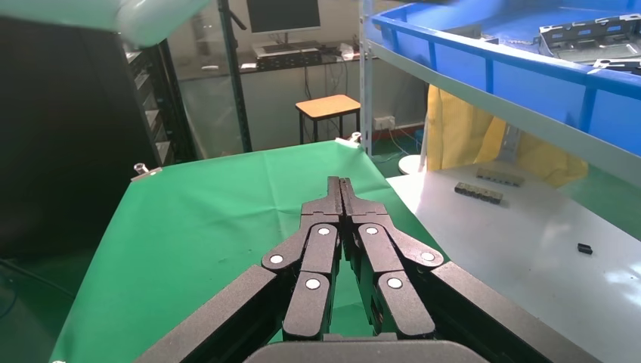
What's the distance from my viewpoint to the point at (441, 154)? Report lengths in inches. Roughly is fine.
It's roughly 37 in from the lens.
